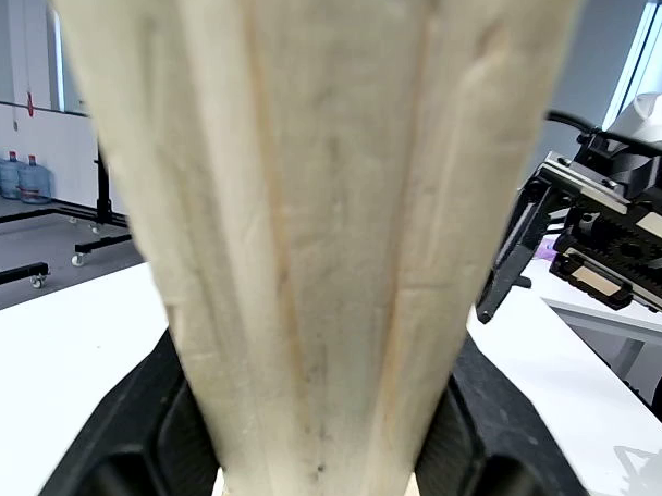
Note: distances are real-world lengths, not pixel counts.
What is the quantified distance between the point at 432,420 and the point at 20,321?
433 mm

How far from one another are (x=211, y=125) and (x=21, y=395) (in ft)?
1.052

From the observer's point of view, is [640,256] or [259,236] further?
[640,256]

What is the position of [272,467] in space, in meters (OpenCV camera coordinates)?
(-0.011, 0.043, 0.062)

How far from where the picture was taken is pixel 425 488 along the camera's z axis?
60mm

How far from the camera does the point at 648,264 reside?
0.152 m

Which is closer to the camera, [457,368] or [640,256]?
[457,368]

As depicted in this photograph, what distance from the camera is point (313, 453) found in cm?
6.1

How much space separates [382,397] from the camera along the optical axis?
0.058m

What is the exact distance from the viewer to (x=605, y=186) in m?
0.157

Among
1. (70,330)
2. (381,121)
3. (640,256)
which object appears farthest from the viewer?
(70,330)

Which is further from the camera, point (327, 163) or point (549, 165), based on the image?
point (549, 165)

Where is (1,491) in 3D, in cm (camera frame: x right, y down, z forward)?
(-19.1, 14.1, 17.2)

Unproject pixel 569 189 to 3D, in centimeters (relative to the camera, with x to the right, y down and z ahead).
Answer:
(10.8, -2.6, 15.4)

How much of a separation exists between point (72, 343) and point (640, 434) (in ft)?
1.941

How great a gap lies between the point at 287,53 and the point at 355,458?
0.229 ft

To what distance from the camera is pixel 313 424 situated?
5.9 cm

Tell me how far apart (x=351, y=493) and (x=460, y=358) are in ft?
0.144

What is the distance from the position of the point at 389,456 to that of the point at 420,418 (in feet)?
0.035

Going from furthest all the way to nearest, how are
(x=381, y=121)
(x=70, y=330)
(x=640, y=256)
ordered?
(x=70, y=330) > (x=640, y=256) > (x=381, y=121)

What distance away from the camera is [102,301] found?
1.289 ft

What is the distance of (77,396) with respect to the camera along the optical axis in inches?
9.90

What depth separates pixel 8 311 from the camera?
0.338 meters
